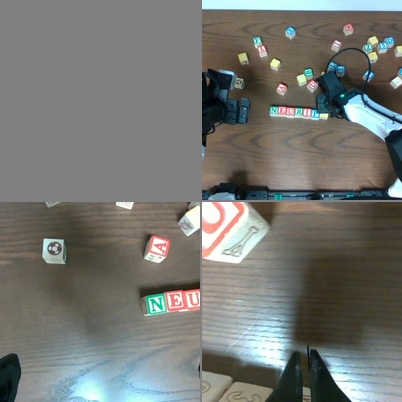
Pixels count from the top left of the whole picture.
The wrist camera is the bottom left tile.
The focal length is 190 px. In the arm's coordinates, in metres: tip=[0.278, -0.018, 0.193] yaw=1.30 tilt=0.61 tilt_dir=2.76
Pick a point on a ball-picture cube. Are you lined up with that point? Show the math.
Ball-picture cube: at (55, 250)
Where the gripper would land if lowered vertically: (97, 339)
Error right in the picture: about -0.066 m
Error up in the picture: about 0.131 m
Picture right, in the arm's axes = (cos(yaw), sin(yaw)) = (cos(1.30), sin(1.30)) = (0.267, 0.964)
Picture up, in the arm's axes = (-sin(yaw), cos(yaw)) = (-0.964, 0.267)
Move = error right * picture right + error up * picture up = -0.066 * (0.267, 0.964) + 0.131 * (-0.964, 0.267) = (-0.144, -0.029) m
Goal = tip + move = (0.278, -0.018) + (-0.144, -0.029) = (0.134, -0.047) m
Length of the move = sqrt((-0.144)^2 + (-0.029)^2) = 0.147 m
Lined up (within 0.02 m)? 0.147 >= 0.02, so no
